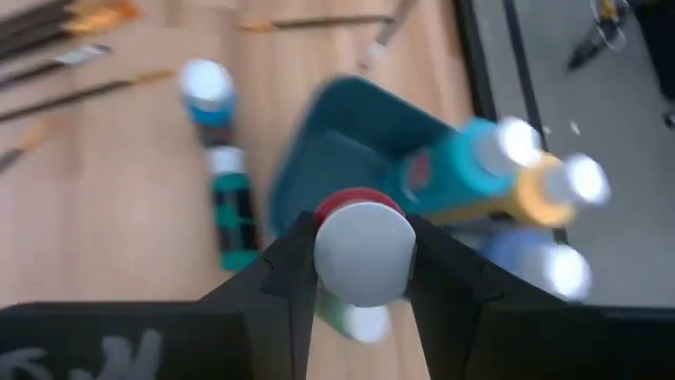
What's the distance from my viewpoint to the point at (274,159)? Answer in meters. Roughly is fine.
The depth is 0.32 meters.
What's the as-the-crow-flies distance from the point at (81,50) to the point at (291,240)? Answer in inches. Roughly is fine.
Roughly 12 inches.
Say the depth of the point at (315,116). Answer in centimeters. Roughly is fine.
That's 29 centimeters.
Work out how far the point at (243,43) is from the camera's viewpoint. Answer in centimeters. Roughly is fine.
I'd say 33 centimeters.
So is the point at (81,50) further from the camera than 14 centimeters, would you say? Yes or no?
yes
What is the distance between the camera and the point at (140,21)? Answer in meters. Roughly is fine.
The depth is 0.30 meters.
